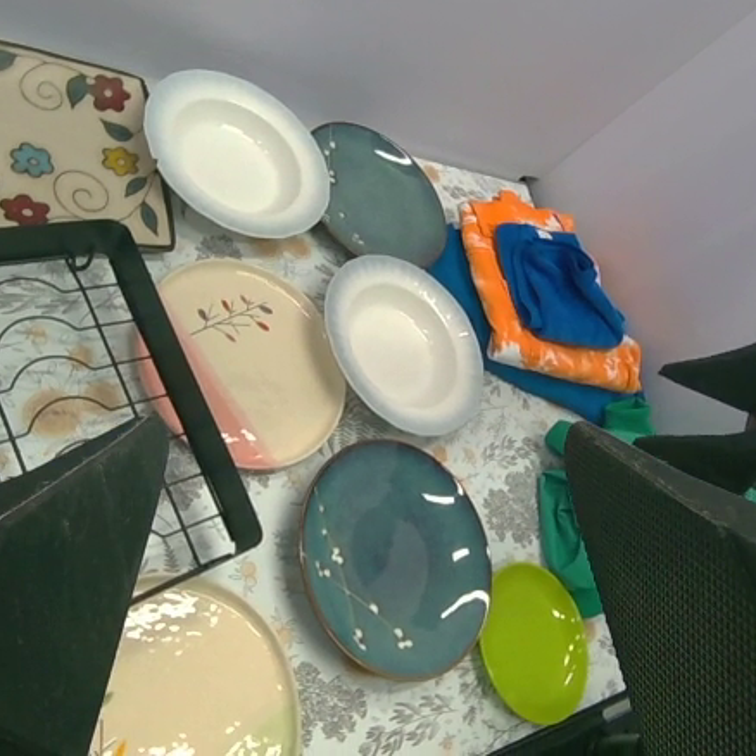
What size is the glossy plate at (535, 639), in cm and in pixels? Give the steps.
Real size ≈ 14.8 cm
Edge pixels: (534, 565), (534, 722)
Size in pixels = 722 - 565 = 157 px
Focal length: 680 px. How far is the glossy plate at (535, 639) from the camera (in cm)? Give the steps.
Distance from the camera = focal length * real size / size in pixels = 680 * 14.8 / 157 = 64.1 cm
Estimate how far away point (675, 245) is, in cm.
93.1
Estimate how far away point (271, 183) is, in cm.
73.9
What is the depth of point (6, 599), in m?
0.085
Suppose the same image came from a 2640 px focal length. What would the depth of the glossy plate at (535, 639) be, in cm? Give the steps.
Distance from the camera = focal length * real size / size in pixels = 2640 * 14.8 / 157 = 248.9 cm
